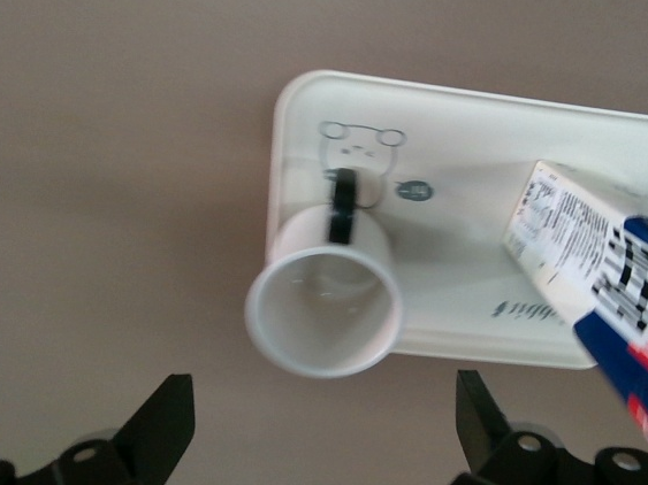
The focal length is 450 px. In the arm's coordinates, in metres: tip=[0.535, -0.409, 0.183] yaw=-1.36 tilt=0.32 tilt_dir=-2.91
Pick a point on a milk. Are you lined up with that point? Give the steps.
Milk: at (629, 291)
Spot straight below the gripper: (336, 252)
Error right in the picture ≈ 0.152 m
Error up in the picture ≈ -0.008 m
Picture right, in the arm's axes = (cos(yaw), sin(yaw)) = (cos(-1.36), sin(-1.36)) = (0.209, -0.978)
Picture up, in the arm's axes = (-sin(yaw), cos(yaw)) = (0.978, 0.209)
Move = error right * picture right + error up * picture up = 0.152 * (0.209, -0.978) + (-0.008) * (0.978, 0.209) = (0.024, -0.150) m
Target = tip + move = (0.535, -0.409) + (0.024, -0.150) = (0.559, -0.559) m
Length of the move = sqrt(0.024^2 + (-0.150)^2) = 0.152 m
Lined up (within 0.02 m)? 0.152 >= 0.02, so no
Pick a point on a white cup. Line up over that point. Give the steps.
White cup: at (324, 313)
Spot straight below the gripper: (336, 252)
Error right in the picture ≈ -0.015 m
Error up in the picture ≈ -0.088 m
Picture right, in the arm's axes = (cos(yaw), sin(yaw)) = (cos(-1.36), sin(-1.36)) = (0.209, -0.978)
Picture up, in the arm's axes = (-sin(yaw), cos(yaw)) = (0.978, 0.209)
Move = error right * picture right + error up * picture up = -0.015 * (0.209, -0.978) + (-0.088) * (0.978, 0.209) = (-0.089, -0.004) m
Target = tip + move = (0.535, -0.409) + (-0.089, -0.004) = (0.446, -0.413) m
Length of the move = sqrt((-0.089)^2 + (-0.004)^2) = 0.089 m
Lined up before moving (within 0.02 m)? 0.089 >= 0.02, so no
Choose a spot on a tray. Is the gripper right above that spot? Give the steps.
Tray: at (466, 141)
Spot straight below the gripper: (336, 252)
Error right in the picture ≈ 0.093 m
Error up in the picture ≈ 0.042 m
Picture right, in the arm's axes = (cos(yaw), sin(yaw)) = (cos(-1.36), sin(-1.36)) = (0.209, -0.978)
Picture up, in the arm's axes = (-sin(yaw), cos(yaw)) = (0.978, 0.209)
Move = error right * picture right + error up * picture up = 0.093 * (0.209, -0.978) + 0.042 * (0.978, 0.209) = (0.061, -0.082) m
Target = tip + move = (0.535, -0.409) + (0.061, -0.082) = (0.596, -0.491) m
Length of the move = sqrt(0.061^2 + (-0.082)^2) = 0.102 m
Lined up (within 0.02 m)? 0.102 >= 0.02, so no
